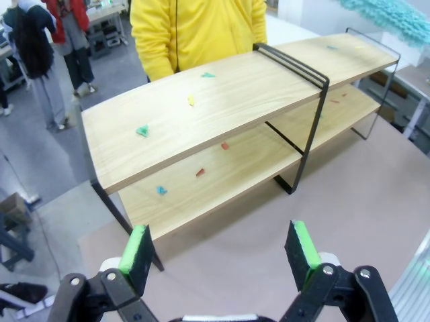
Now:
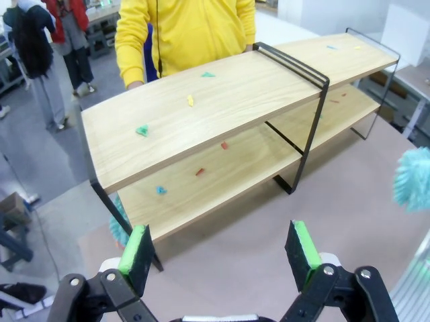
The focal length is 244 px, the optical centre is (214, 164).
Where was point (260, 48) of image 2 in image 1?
[260, 48]
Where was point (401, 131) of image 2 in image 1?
[402, 131]
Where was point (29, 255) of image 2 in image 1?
[30, 254]
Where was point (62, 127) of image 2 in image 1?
[62, 127]
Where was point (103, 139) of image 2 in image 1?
[103, 139]
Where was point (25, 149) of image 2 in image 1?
[26, 149]
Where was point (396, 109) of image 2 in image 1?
[397, 108]
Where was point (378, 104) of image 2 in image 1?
[378, 105]
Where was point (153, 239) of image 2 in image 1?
[153, 239]
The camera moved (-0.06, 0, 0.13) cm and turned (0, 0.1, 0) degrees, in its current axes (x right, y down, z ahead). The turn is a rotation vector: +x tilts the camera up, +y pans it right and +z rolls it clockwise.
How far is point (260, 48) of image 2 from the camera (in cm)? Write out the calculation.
In image 1: (260, 48)
Lens distortion: too large to triangulate
Estimated depth ≈ 50.3 cm
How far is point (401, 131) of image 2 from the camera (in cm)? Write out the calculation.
In image 1: (402, 131)
Lens distortion: too large to triangulate
Estimated depth ≈ 180.0 cm
